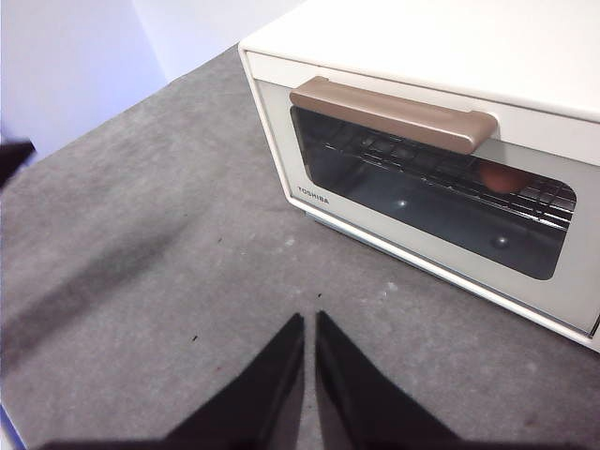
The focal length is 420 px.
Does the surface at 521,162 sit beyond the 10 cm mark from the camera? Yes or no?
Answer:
Yes.
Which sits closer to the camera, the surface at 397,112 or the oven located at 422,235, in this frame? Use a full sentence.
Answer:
Between the oven located at 422,235 and the surface at 397,112, the nearer to the camera turns out to be the surface at 397,112.
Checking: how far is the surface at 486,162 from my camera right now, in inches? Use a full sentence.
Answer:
Looking through the camera, the surface at 486,162 is about 10 in away.
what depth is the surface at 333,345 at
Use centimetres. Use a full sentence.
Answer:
The range from the camera to the surface at 333,345 is 10 cm.
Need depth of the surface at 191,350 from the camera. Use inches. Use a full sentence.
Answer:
Along the camera's viewing axis, the surface at 191,350 is 15 in out.
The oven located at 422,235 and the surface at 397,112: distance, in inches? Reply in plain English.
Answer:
Straight-line distance, the oven located at 422,235 to the surface at 397,112: 5 in.
